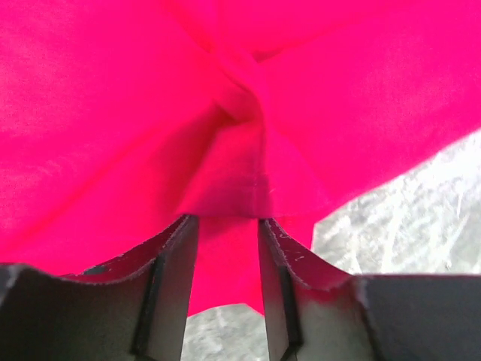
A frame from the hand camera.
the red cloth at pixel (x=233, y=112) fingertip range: 0.063 m
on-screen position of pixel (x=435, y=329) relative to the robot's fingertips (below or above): below
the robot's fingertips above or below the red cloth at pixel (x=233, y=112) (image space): below
